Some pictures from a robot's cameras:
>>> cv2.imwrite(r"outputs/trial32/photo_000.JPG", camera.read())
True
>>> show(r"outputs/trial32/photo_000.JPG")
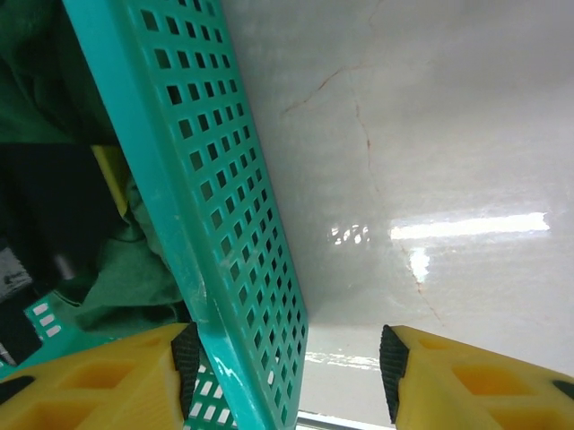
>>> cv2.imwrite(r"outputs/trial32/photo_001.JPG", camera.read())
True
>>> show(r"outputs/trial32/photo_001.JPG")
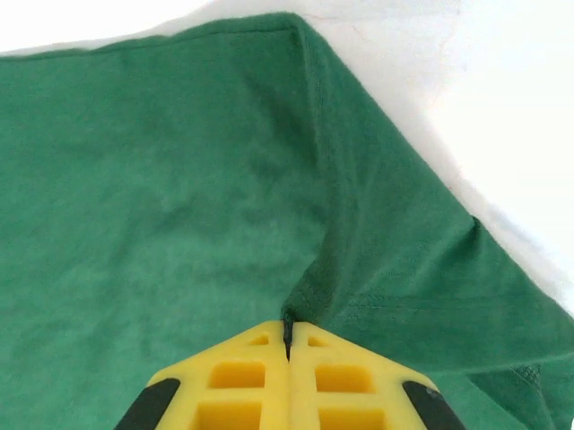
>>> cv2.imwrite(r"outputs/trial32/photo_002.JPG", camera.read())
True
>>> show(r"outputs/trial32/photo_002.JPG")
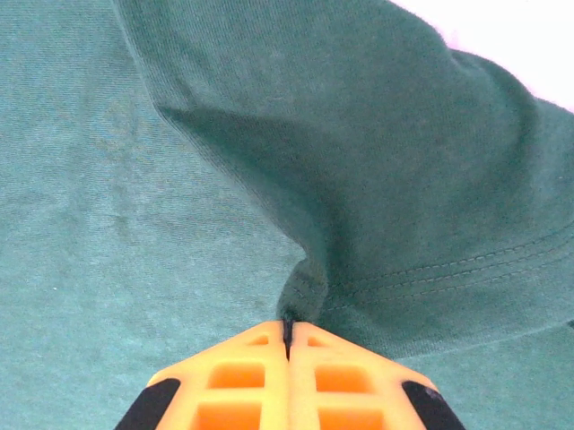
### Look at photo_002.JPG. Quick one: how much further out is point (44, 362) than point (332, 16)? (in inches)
3.5 in.

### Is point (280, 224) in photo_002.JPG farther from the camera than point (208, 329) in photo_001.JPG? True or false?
False.

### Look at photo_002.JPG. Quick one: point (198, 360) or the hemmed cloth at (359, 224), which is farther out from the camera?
The hemmed cloth at (359, 224).

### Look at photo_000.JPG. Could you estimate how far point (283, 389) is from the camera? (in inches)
6.0 in.

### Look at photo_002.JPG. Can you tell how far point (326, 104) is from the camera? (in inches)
4.5 in.

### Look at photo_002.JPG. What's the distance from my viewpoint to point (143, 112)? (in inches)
4.9 in.

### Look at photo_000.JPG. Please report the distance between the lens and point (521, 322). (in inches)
6.7 in.

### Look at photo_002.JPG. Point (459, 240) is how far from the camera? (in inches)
4.8 in.

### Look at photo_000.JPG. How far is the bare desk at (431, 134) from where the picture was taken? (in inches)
6.0 in.

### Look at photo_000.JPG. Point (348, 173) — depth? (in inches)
6.8 in.

